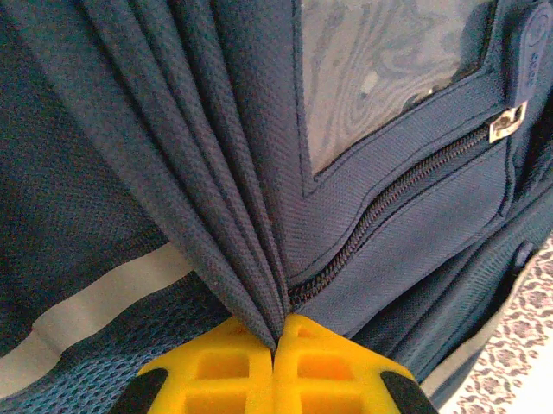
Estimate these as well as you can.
Which of the two, point (522, 331) or point (244, 270), is further from the camera?
=> point (522, 331)
How far is point (231, 192) from point (251, 344)?
=> 34 mm
Looking at this photo, what's the depth of point (277, 285)?
=> 82 mm
